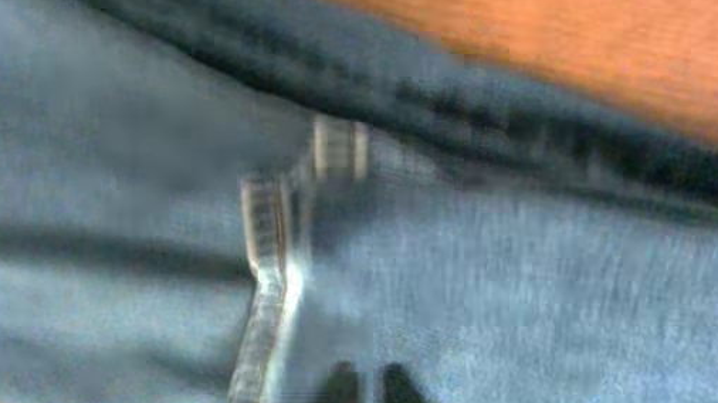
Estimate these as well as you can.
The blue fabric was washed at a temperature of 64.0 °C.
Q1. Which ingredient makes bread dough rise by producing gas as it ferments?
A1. Yeast

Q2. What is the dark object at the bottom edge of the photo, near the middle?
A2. It looks like the two dark tips of the gripper.

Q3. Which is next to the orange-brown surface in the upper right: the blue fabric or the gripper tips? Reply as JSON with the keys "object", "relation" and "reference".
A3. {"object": "blue fabric", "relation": "next to", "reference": "orange-brown surface"}

Q4. From the camera's point of view, is the point at (260, 290) more than 400 mm away?
A4. no

Q5. Depth reading at the spot at pixel (239, 125)?
A5. 205 mm

Q6. depth of the spot at pixel (155, 307)
A6. 202 mm

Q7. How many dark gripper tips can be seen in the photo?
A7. Two dark gripper tips can be seen.

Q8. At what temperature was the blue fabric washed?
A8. 64.0 °C

